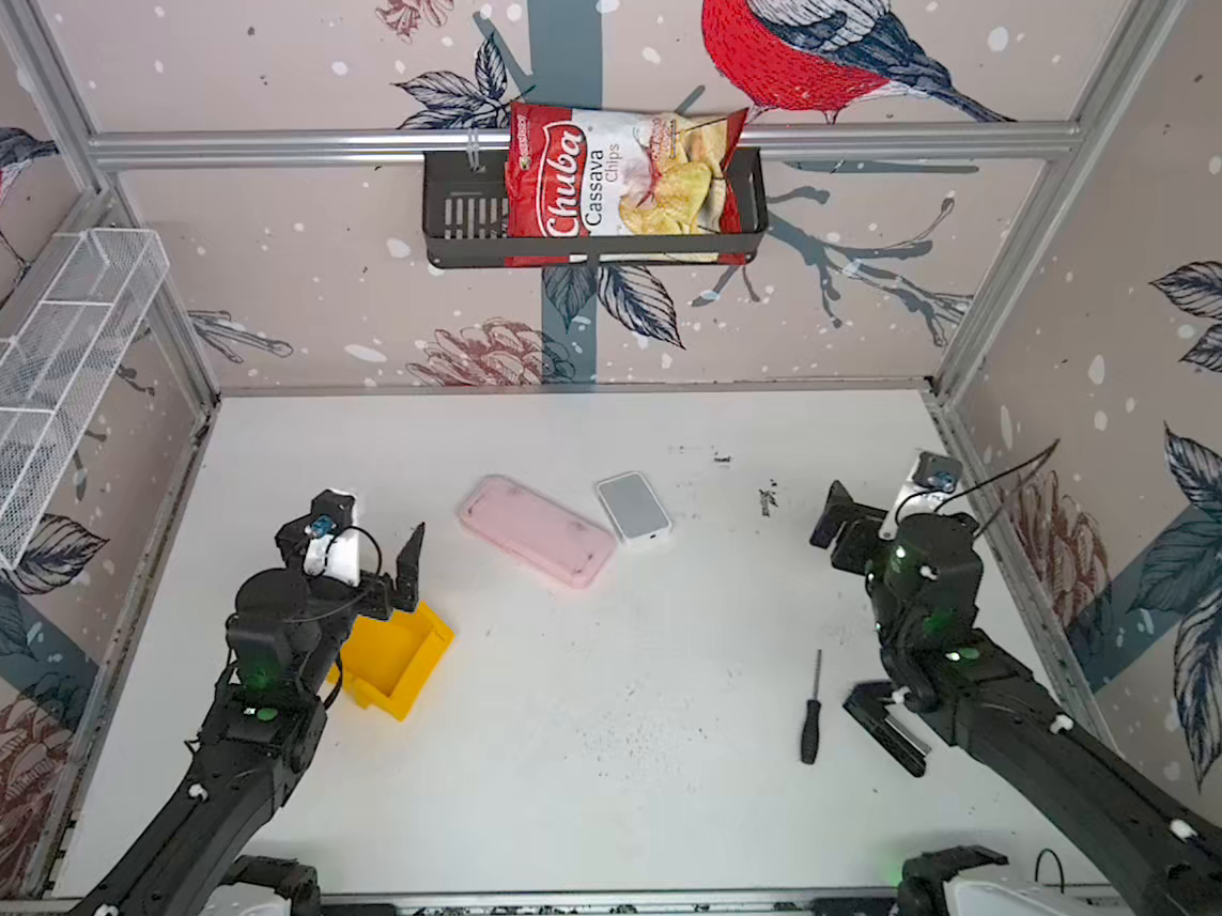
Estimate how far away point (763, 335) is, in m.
1.218
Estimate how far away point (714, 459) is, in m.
1.149
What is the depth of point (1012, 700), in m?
0.576
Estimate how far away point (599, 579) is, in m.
1.015
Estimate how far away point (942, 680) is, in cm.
60.5
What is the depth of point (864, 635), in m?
0.964
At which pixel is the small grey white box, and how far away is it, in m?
(634, 511), 1.062 m
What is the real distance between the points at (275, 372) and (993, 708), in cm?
106.9
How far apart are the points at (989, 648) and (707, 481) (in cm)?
51.3
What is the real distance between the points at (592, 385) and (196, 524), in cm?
63.5
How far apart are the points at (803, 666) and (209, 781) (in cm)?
67.4
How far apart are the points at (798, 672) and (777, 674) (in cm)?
2.5
